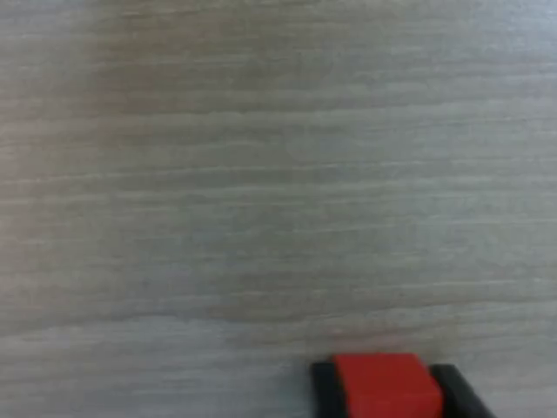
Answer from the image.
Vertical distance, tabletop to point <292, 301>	0.0 cm.
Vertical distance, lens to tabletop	15.3 cm.
